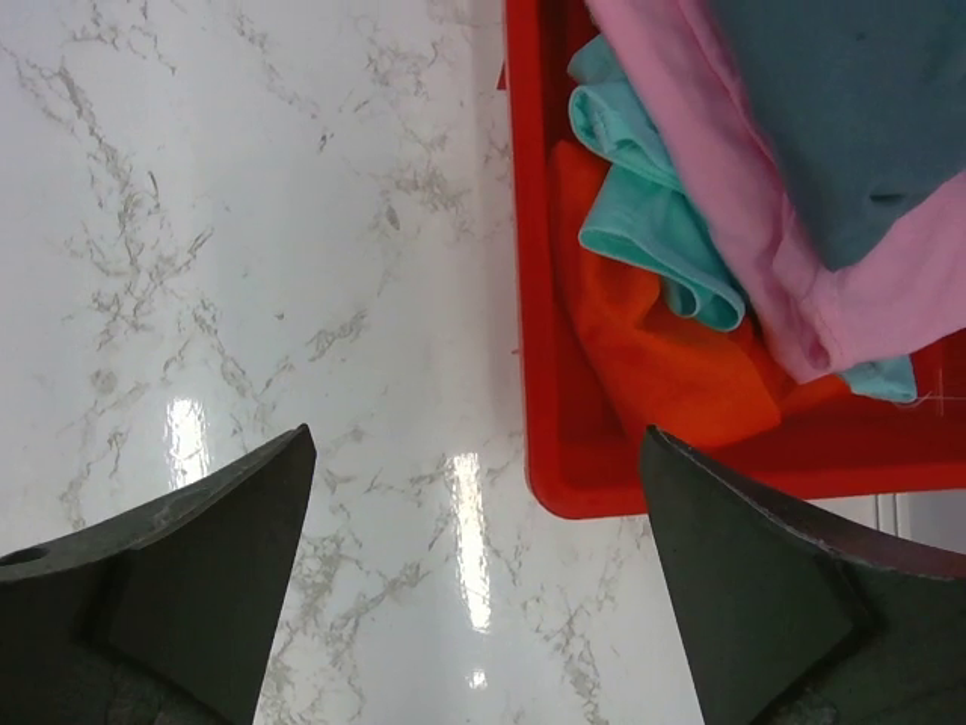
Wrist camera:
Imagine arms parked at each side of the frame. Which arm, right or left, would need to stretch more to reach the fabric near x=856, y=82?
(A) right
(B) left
B
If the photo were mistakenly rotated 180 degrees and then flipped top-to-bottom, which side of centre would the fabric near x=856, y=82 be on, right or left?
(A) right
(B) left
B
